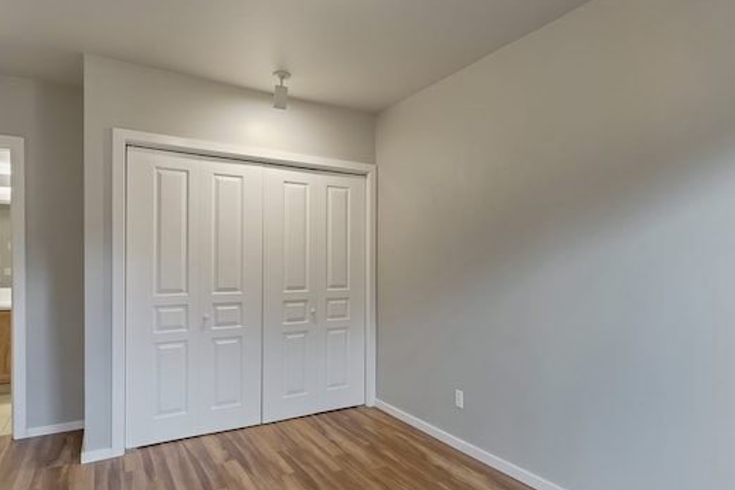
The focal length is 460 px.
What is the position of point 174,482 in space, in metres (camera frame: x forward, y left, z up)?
(2.73, 1.14, -1.41)

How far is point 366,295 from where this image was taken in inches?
164

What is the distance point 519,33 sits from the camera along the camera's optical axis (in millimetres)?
2720

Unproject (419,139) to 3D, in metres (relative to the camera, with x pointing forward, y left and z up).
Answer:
(3.68, -0.43, 0.84)

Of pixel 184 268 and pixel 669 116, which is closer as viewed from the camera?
pixel 669 116

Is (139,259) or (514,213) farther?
(139,259)

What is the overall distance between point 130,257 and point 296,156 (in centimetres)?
144

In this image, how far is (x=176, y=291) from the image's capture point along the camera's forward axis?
3.39 metres

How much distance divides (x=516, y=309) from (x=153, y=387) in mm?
2565

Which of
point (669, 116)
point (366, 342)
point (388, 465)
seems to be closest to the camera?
point (669, 116)

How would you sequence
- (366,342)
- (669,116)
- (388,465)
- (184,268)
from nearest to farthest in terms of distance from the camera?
1. (669,116)
2. (388,465)
3. (184,268)
4. (366,342)

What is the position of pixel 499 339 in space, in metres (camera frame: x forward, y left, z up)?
(2.85, -0.85, -0.60)

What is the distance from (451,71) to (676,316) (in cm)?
220

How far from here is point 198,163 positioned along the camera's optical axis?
3509 mm

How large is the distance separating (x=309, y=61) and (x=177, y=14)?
2.80 ft

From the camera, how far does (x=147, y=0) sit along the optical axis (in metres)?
2.48

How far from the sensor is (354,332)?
4127 mm

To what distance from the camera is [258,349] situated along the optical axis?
12.2 feet

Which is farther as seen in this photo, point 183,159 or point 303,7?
point 183,159

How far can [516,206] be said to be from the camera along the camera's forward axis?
276cm

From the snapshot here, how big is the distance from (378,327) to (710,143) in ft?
9.52

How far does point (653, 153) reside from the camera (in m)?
2.05

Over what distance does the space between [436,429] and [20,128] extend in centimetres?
381
